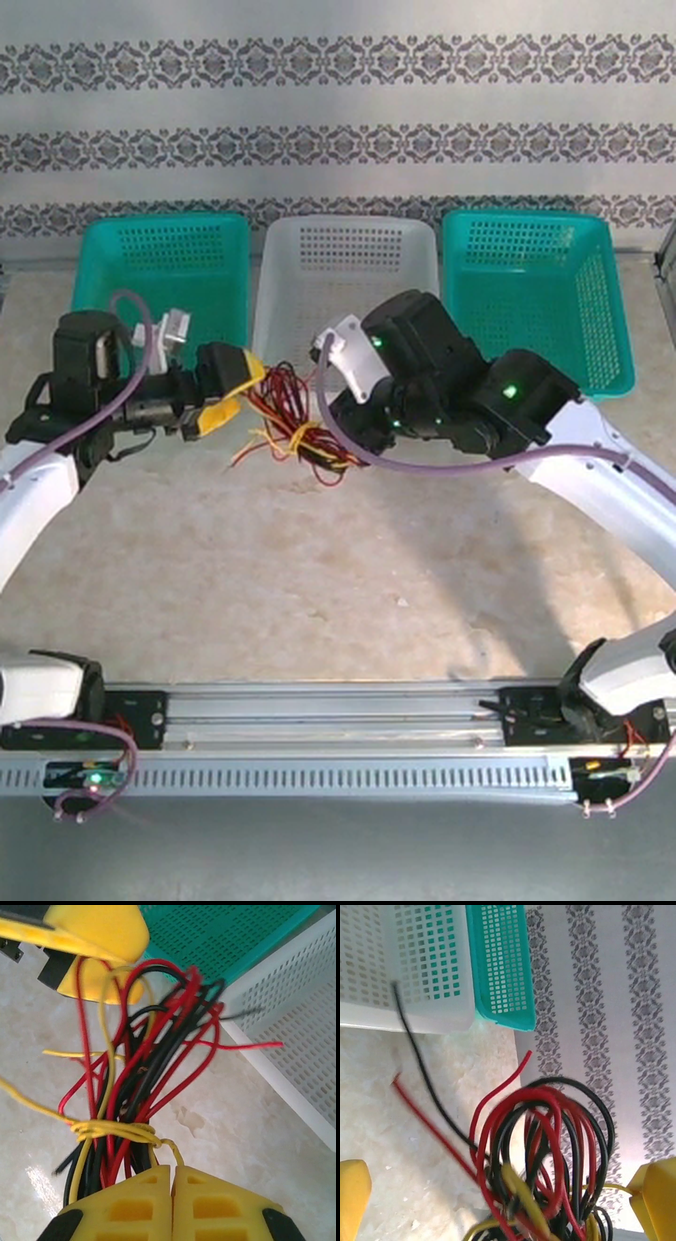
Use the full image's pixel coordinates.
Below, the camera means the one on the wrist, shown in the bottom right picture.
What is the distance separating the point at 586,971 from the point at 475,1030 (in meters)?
0.38

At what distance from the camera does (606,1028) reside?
29.22 inches

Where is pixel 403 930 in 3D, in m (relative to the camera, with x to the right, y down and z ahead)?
(-0.147, -0.202, 0.386)

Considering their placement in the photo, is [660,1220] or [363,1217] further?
[363,1217]

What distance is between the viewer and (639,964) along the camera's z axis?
691 mm

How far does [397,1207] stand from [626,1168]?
0.64 meters

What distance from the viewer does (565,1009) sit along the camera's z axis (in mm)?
779

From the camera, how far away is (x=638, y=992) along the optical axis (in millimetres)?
700

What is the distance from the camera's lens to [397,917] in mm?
380

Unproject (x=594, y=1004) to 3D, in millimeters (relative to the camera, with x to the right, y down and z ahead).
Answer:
(233, -184, 747)

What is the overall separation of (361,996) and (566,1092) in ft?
2.00

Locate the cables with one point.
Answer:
(547, 1150)

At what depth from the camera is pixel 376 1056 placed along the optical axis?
0.34m

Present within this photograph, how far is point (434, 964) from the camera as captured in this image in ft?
1.28

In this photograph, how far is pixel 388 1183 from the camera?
1.103 ft

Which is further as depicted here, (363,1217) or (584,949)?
(584,949)

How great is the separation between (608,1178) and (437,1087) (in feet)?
1.98
